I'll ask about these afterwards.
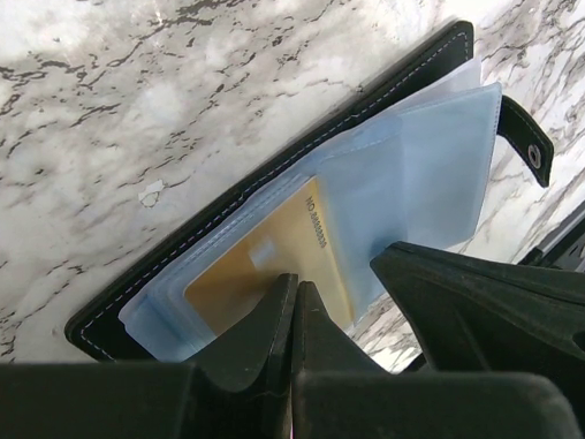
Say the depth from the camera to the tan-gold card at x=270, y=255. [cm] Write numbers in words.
Fourteen centimetres
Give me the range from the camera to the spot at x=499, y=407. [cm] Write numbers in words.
Three centimetres
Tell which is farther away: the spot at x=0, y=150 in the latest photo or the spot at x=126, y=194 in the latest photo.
The spot at x=126, y=194 in the latest photo
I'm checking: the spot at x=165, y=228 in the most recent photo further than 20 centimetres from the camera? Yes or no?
No
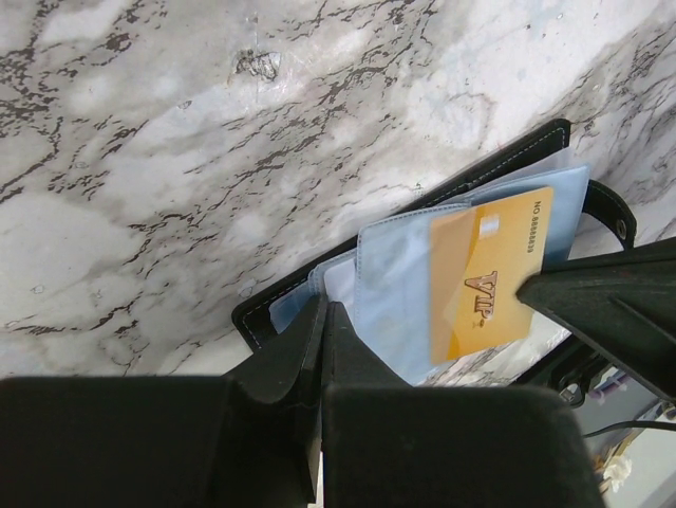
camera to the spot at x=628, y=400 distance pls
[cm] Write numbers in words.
Fifty-two centimetres
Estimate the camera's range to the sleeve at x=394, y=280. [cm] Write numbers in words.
Sixteen centimetres
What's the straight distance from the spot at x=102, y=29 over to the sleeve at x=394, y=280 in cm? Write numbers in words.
Twelve centimetres
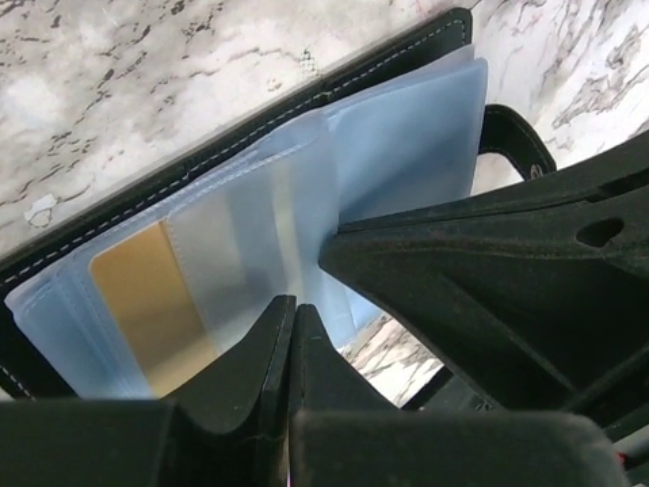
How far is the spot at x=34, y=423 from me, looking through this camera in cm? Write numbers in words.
Three centimetres
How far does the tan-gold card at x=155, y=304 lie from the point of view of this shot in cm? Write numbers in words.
Thirteen centimetres
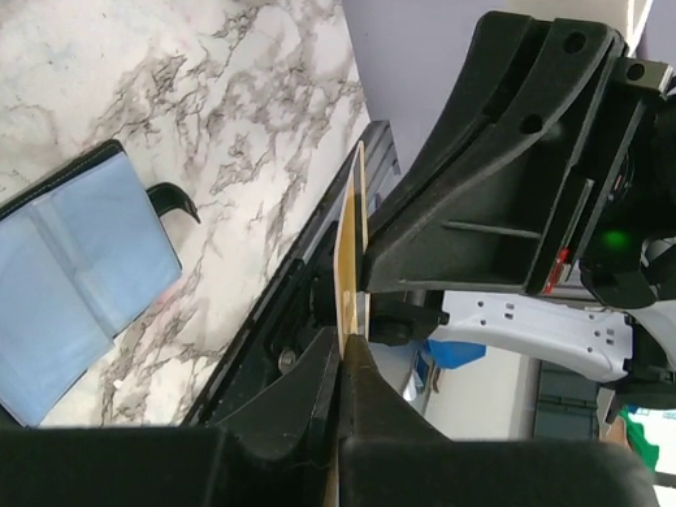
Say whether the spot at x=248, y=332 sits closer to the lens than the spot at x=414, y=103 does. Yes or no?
Yes
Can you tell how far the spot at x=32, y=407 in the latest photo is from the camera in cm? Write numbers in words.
Twenty-seven centimetres
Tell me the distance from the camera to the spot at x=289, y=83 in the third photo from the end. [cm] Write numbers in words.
Eleven centimetres
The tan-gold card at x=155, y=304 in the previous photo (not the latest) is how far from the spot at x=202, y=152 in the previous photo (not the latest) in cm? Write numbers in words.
Four centimetres
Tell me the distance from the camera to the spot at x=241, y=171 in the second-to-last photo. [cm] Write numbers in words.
Thirteen centimetres
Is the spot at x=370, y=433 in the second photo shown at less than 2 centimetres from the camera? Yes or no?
No
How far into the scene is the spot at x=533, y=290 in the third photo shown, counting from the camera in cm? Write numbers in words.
Fourteen centimetres
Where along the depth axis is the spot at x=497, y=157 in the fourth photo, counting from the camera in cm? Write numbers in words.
Seventeen centimetres
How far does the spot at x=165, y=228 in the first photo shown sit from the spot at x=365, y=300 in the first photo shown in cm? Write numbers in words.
Ten centimetres
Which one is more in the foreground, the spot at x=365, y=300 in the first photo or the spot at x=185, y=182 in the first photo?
The spot at x=185, y=182 in the first photo
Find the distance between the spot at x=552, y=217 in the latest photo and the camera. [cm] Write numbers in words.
Nineteen centimetres
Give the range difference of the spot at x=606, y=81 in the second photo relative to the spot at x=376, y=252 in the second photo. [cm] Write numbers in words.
Three centimetres
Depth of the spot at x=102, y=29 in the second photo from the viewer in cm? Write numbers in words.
Nine centimetres
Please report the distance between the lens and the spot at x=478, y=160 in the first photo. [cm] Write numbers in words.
Seventeen centimetres
